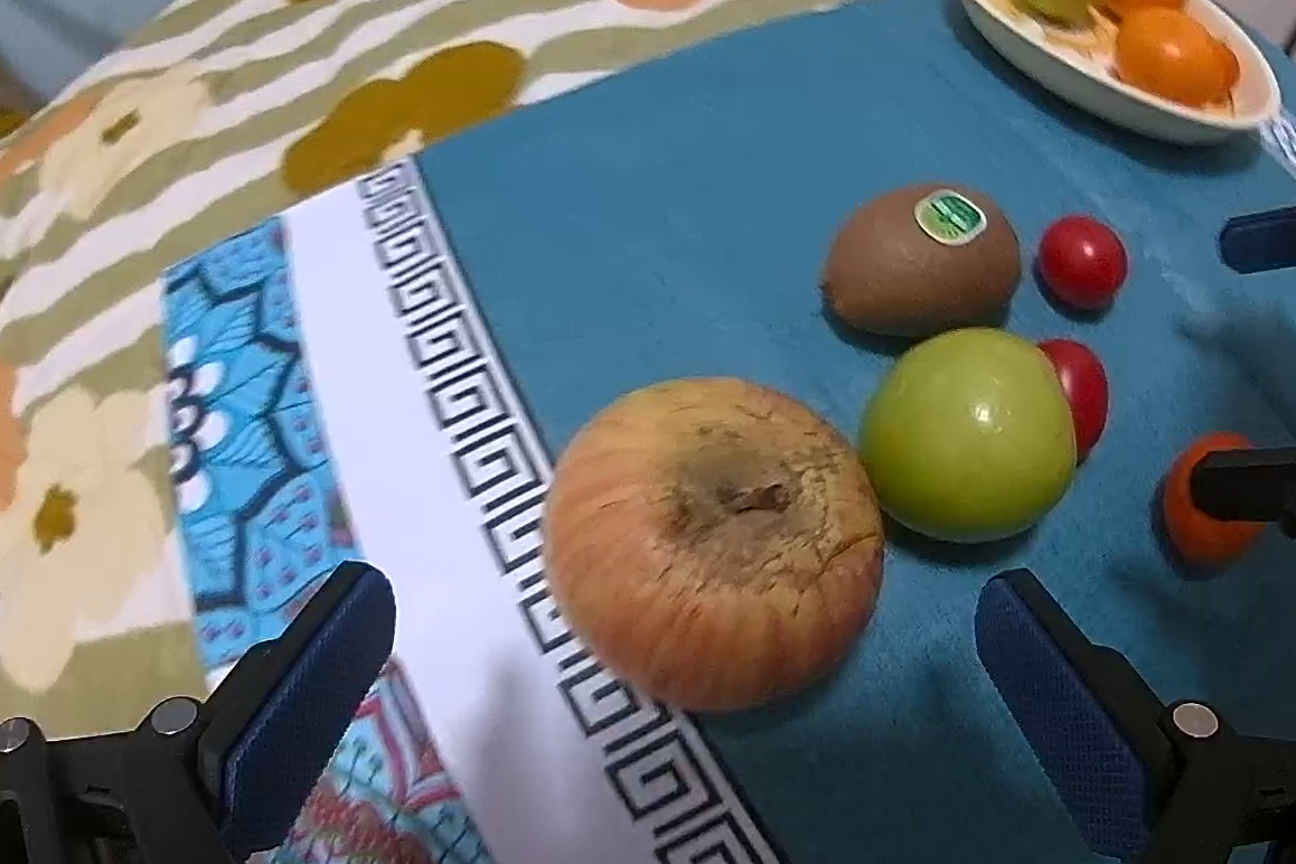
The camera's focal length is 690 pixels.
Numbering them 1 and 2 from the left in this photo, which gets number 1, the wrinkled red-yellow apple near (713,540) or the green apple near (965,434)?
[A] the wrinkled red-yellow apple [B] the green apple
[A]

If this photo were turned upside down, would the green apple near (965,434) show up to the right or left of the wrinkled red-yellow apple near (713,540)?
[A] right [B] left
[B]

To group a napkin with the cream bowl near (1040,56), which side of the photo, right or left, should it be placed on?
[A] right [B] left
[A]

